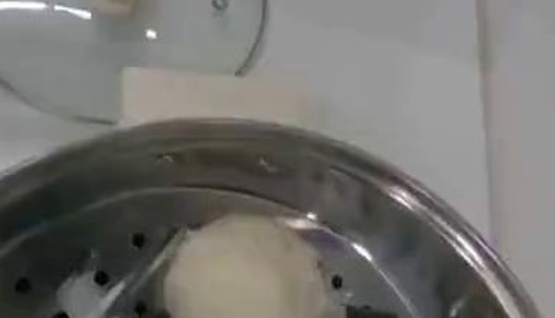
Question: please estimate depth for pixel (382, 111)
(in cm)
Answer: 50.0 centimeters

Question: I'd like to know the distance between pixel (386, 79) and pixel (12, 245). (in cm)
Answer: 40.4 centimeters

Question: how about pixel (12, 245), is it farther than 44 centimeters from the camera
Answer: No

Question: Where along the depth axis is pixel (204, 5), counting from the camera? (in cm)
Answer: 46.6 centimeters

